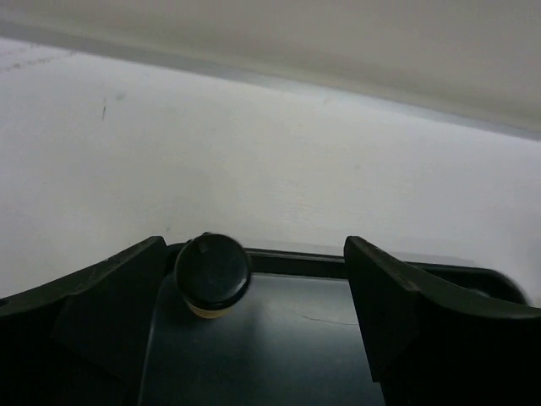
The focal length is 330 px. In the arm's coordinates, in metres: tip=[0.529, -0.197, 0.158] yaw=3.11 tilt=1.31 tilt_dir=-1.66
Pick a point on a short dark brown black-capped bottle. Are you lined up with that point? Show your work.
Short dark brown black-capped bottle: at (213, 266)
Going straight down, the gripper lands at: (243, 263)
Error right in the image ≈ -0.016 m
Error up in the image ≈ -0.003 m
Image right, in the arm's axes = (cos(yaw), sin(yaw)) = (cos(3.11), sin(3.11)) = (-1.000, 0.032)
Image up, in the arm's axes = (-sin(yaw), cos(yaw)) = (-0.032, -1.000)
Move = error right · image right + error up · image up = -0.016 · (-1.000, 0.032) + (-0.003) · (-0.032, -1.000) = (0.016, 0.002) m
Goal = tip + move = (0.529, -0.197) + (0.016, 0.002) = (0.545, -0.195) m
Distance to move = √(0.016² + 0.002²) = 0.016 m
Lined up (within 0.02 m)? 0.016 < 0.02, so yes
